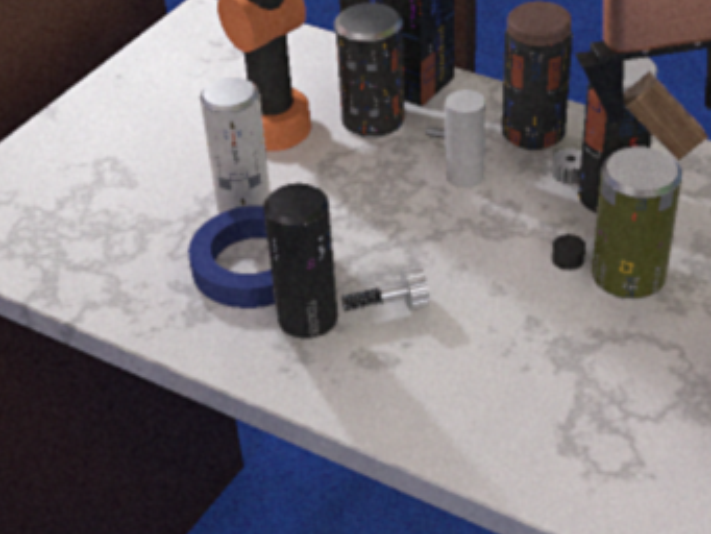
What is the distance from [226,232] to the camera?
1202 millimetres

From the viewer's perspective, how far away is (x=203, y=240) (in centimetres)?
118.4

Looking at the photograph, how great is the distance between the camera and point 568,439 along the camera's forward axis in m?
1.017

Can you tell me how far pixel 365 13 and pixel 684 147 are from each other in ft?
1.548

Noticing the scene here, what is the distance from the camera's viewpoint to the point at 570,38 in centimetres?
123.4

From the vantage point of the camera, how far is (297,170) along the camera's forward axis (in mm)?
1297

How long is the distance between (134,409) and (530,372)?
0.915 meters

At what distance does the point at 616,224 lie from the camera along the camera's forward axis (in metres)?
1.081

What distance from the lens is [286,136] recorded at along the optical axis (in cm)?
130.9

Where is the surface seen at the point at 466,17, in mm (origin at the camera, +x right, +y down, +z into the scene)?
(227, -511, 2680)

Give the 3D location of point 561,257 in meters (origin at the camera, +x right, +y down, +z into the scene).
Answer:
(0.184, -0.008, 1.157)

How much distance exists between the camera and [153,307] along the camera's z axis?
3.792 feet

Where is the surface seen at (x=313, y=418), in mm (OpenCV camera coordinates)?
(-34, 122, 1047)

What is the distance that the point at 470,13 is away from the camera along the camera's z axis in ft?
8.828
